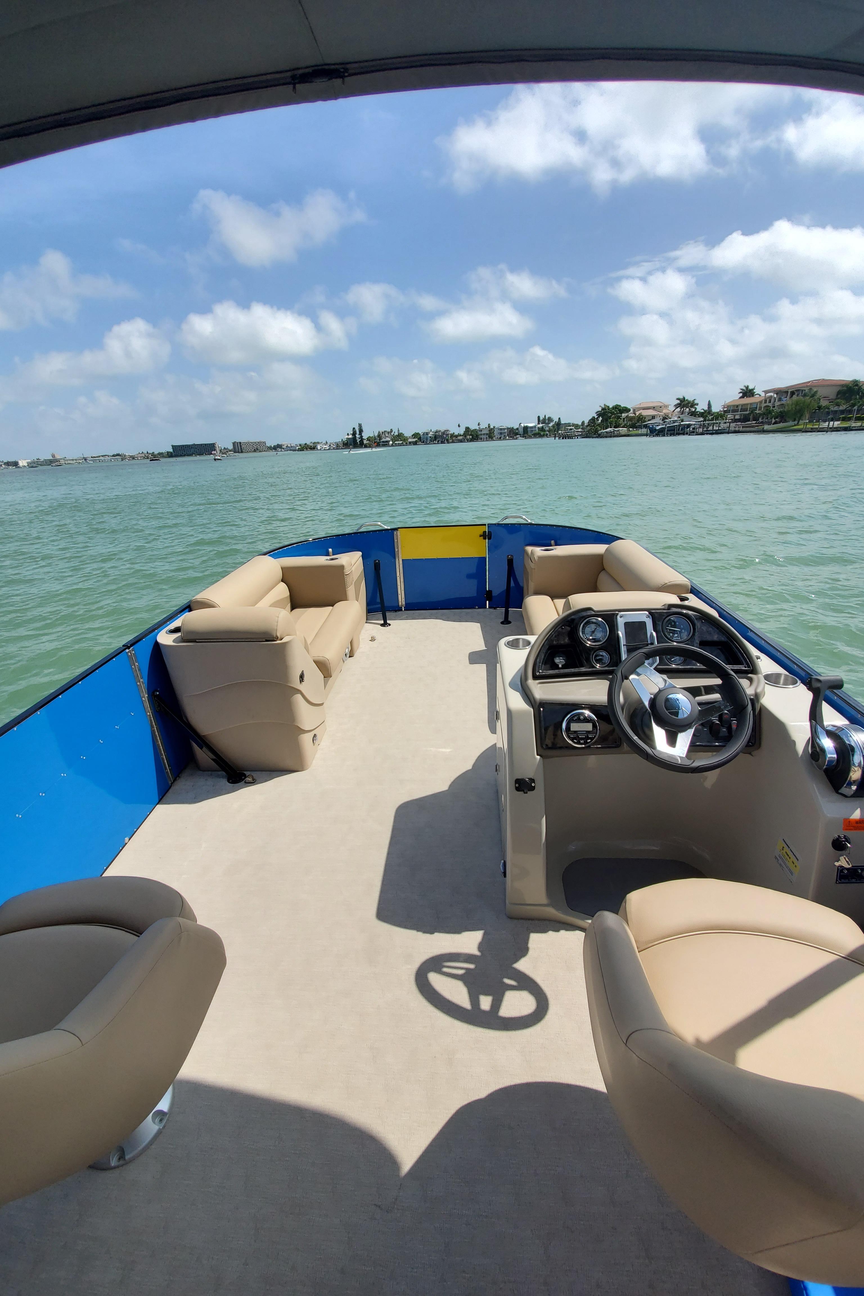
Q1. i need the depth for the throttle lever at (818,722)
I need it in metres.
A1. 1.66

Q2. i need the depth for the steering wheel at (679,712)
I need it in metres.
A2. 1.63

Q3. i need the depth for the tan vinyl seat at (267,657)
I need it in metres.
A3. 2.55

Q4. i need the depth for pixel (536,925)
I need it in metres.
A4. 1.99

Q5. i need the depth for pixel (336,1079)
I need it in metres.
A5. 1.65

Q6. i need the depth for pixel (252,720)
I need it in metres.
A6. 2.67

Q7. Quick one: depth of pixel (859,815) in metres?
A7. 1.61

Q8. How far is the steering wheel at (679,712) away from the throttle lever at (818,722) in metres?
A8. 0.36

